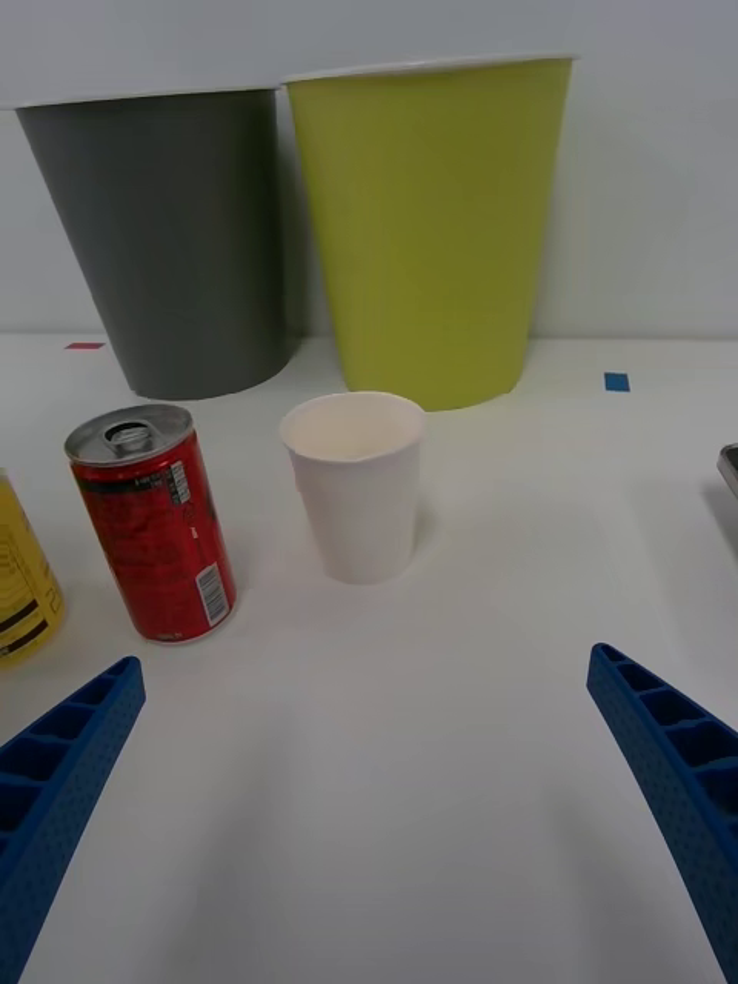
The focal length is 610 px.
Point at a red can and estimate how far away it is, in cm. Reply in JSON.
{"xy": [154, 521], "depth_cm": 24.7}
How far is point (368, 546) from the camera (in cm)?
30.0
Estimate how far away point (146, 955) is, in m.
0.18
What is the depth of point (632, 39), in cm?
45.0
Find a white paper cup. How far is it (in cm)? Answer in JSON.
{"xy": [359, 482], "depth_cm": 27.1}
